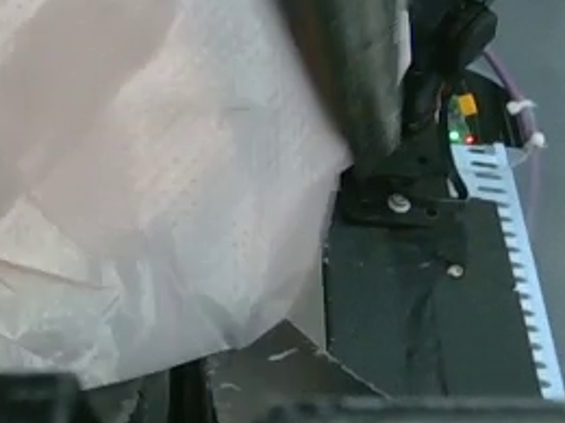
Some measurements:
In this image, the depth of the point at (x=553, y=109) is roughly 62.1 cm.
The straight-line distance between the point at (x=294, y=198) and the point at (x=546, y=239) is 48.5 cm.
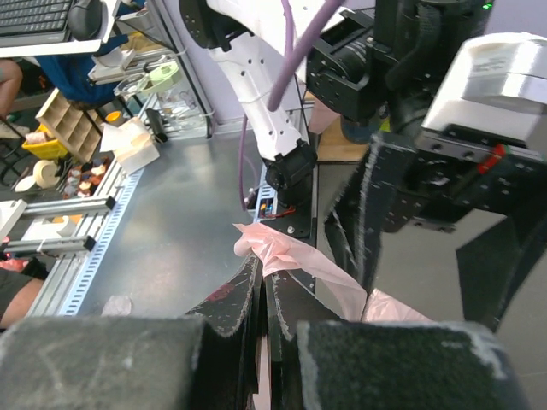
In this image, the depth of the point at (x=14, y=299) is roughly 70.5 cm.
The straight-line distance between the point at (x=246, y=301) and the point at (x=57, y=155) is 276.6 cm.
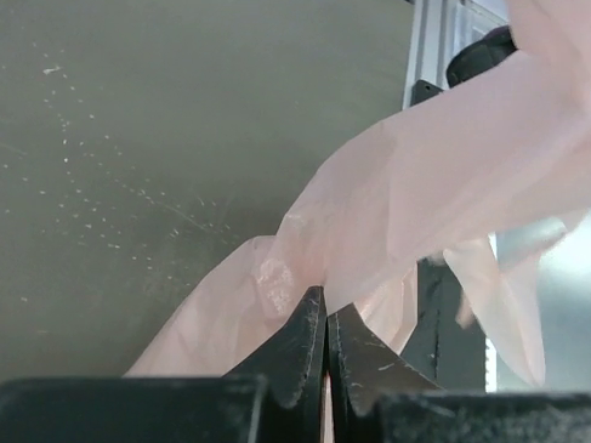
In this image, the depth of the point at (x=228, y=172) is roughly 40.8 cm.
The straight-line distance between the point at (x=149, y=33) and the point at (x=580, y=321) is 51.9 cm.
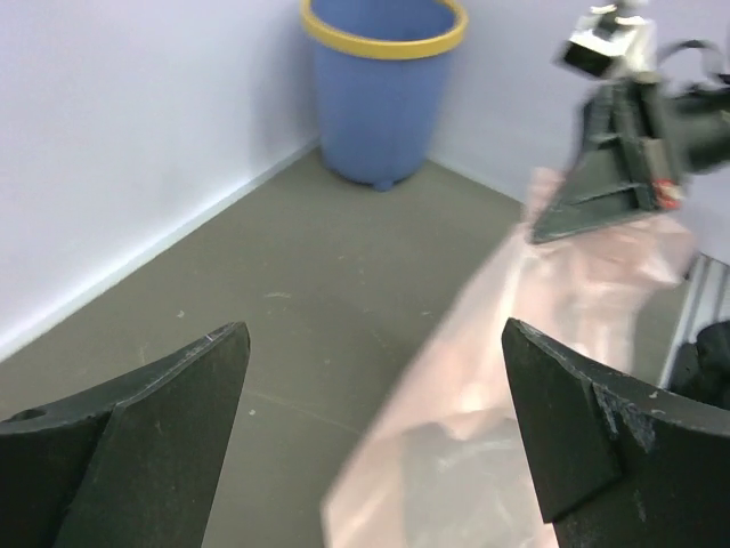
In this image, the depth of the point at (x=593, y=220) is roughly 32.0 cm.
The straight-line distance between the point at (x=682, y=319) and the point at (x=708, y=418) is 73.5 cm.
